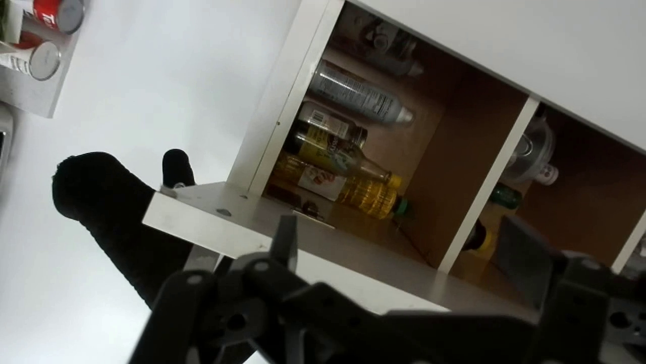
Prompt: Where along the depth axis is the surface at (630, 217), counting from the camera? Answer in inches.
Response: About 22.4 in.

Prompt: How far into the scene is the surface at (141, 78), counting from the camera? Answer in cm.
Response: About 74.7 cm.

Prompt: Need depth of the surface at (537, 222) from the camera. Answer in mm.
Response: About 748 mm.

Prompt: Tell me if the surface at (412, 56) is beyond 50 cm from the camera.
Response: Yes.

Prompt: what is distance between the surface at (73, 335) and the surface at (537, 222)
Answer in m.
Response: About 1.039 m.

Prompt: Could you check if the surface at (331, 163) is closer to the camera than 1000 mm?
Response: Yes.

